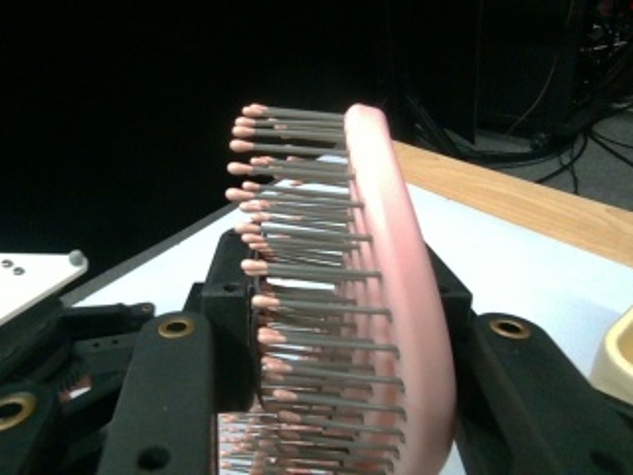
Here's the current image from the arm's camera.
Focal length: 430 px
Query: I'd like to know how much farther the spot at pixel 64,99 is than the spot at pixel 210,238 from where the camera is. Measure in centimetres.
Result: 49.6 centimetres
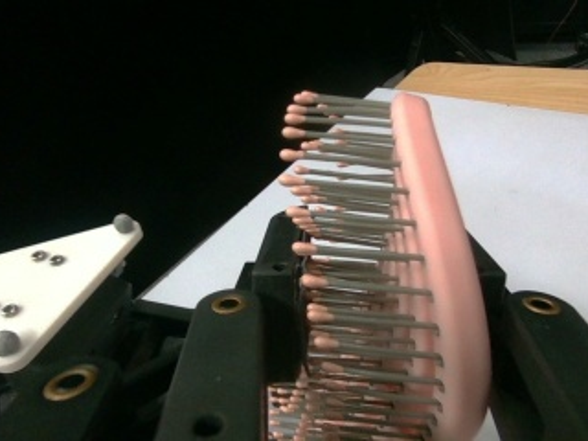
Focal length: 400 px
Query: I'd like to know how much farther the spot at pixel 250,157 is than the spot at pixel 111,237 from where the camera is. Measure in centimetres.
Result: 122.0 centimetres
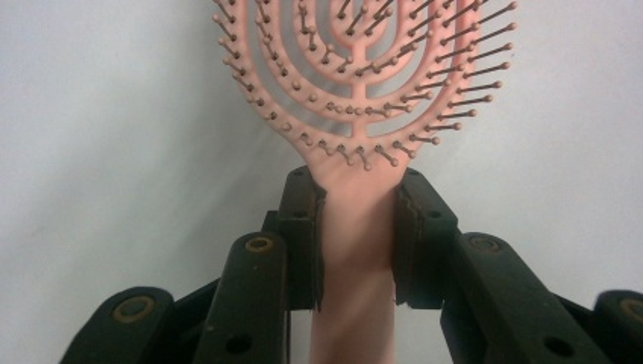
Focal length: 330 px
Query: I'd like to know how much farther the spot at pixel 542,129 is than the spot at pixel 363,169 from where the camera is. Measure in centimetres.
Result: 6.5 centimetres
